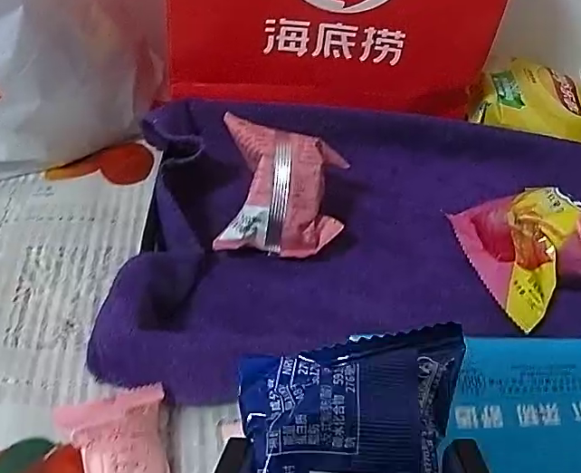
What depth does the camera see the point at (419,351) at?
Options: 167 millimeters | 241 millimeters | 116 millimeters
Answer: 116 millimeters
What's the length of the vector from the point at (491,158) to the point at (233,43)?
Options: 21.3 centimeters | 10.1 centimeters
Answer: 21.3 centimeters
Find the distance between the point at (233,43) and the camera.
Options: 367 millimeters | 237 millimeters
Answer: 367 millimeters
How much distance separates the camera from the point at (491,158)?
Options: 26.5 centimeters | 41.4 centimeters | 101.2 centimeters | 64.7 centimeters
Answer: 41.4 centimeters
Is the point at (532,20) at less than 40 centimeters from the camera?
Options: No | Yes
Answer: No
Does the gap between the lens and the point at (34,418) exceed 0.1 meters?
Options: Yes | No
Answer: Yes
